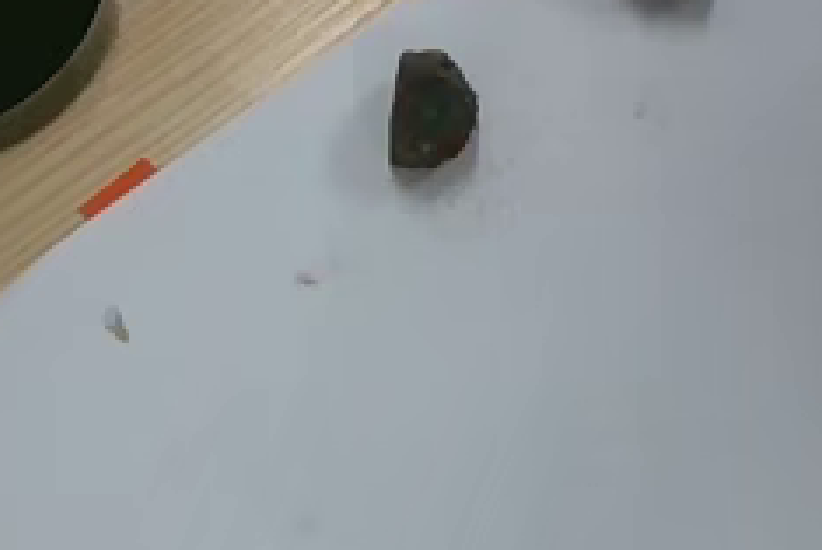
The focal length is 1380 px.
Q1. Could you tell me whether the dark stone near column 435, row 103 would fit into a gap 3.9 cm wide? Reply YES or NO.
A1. YES

